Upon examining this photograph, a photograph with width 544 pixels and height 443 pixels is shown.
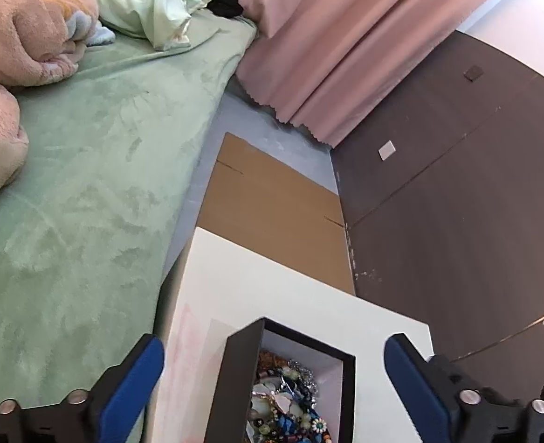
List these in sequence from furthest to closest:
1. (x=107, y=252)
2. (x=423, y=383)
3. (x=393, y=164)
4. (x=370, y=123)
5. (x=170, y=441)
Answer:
(x=370, y=123) → (x=393, y=164) → (x=107, y=252) → (x=170, y=441) → (x=423, y=383)

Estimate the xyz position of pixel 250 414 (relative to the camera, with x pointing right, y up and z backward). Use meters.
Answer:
(-0.016, -0.143, -0.179)

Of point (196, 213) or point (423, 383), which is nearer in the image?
point (423, 383)

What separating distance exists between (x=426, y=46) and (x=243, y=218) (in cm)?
137.0

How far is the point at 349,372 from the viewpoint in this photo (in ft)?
0.736

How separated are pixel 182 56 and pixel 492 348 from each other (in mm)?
1058

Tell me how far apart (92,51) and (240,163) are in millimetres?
858

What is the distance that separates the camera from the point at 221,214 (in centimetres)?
96.7

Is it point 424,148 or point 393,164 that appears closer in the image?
point 424,148

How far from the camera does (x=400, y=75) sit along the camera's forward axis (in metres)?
1.352

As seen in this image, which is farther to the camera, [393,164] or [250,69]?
[250,69]

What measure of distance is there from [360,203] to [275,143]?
54.1 cm

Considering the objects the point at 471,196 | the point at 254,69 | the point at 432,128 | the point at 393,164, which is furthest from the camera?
the point at 254,69

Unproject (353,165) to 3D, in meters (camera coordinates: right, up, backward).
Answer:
(0.451, 0.315, -1.535)

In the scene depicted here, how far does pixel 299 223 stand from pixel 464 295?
701 millimetres

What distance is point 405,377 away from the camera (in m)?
0.078

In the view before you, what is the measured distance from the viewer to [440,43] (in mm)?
1221

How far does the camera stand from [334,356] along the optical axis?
0.231 m

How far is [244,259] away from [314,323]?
108mm

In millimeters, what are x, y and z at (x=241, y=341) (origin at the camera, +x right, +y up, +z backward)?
(-24, -94, -210)

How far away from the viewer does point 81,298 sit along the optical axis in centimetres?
18.2

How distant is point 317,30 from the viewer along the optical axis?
47.25 inches

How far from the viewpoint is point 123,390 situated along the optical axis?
0.066 m
